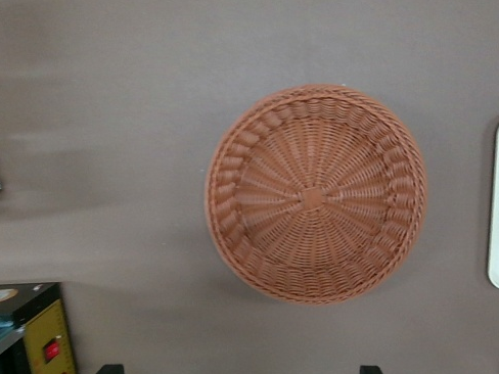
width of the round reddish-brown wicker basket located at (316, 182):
11.4 in
